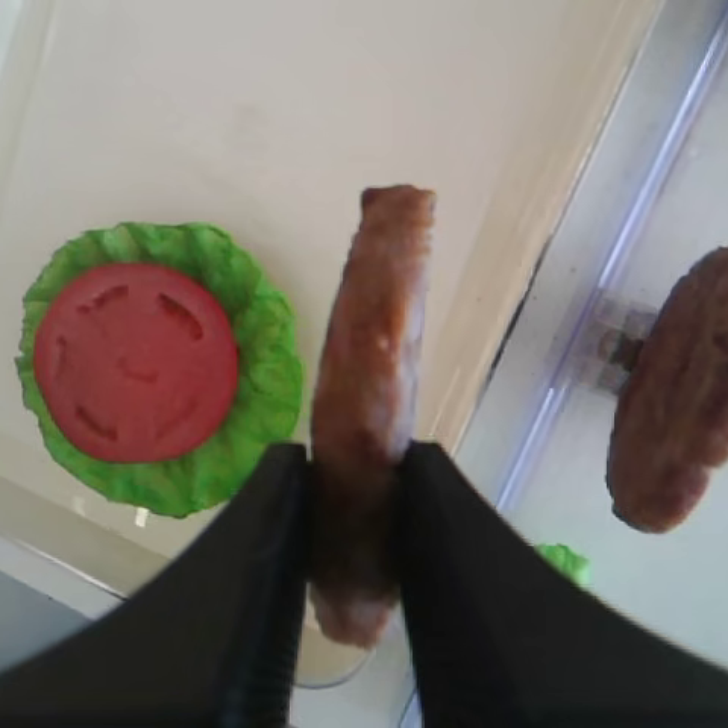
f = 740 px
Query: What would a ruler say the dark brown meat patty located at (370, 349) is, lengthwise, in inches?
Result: 2.9 inches.
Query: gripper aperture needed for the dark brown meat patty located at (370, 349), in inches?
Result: 0.6 inches.
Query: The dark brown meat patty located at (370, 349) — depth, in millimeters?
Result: 109 millimeters.
